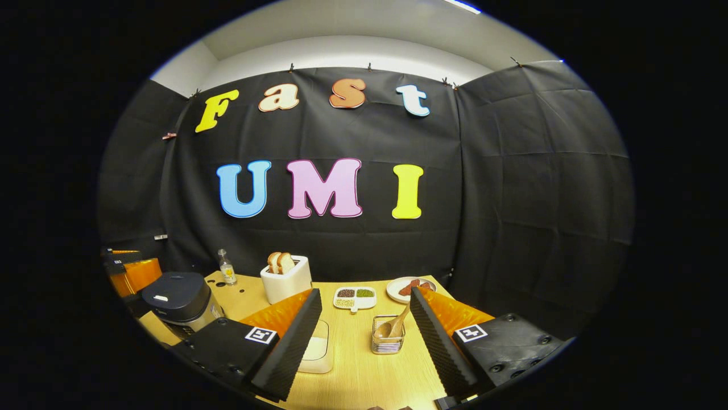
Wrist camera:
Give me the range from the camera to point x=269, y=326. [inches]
I'd estimate 2.9 in.

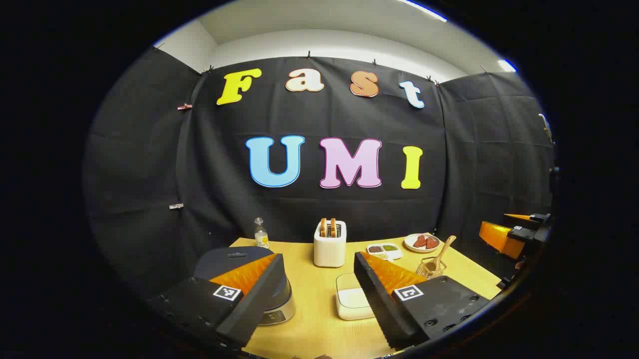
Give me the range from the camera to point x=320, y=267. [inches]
I'd estimate 22.0 in.

